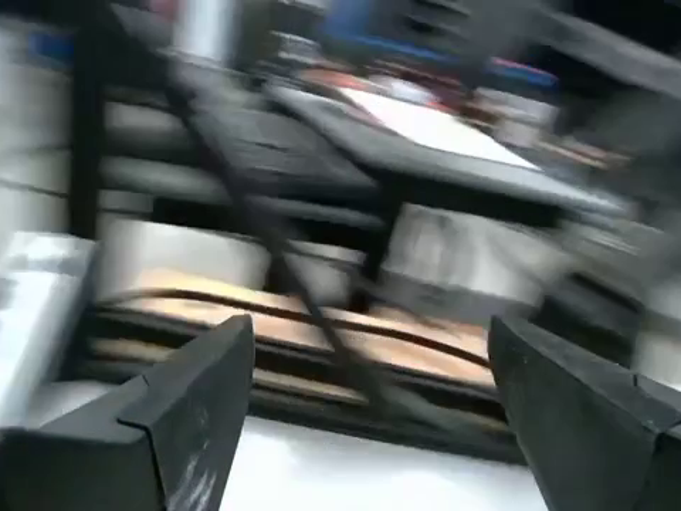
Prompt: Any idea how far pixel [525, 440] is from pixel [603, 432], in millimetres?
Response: 25 mm

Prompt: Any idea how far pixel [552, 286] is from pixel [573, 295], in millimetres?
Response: 18 mm

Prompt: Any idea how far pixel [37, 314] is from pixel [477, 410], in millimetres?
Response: 321 mm

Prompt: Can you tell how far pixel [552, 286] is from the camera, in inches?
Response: 14.2 in

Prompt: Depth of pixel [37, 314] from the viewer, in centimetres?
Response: 24.6 cm

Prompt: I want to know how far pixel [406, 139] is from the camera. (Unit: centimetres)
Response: 75.6 cm

